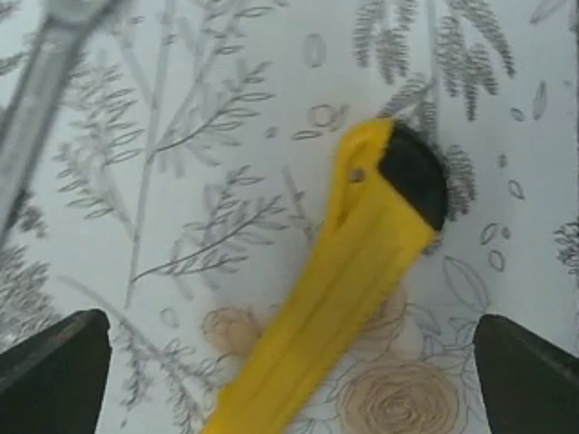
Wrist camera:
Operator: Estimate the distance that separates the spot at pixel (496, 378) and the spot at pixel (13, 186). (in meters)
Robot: 0.140 metres.
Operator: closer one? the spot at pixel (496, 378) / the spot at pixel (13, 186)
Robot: The spot at pixel (496, 378).
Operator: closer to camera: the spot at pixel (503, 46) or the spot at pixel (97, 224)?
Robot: The spot at pixel (503, 46).
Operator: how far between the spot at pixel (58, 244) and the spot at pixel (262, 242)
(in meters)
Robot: 0.060 metres.
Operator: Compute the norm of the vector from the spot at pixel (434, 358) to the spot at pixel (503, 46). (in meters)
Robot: 0.093 metres.
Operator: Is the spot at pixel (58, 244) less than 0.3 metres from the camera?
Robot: Yes.
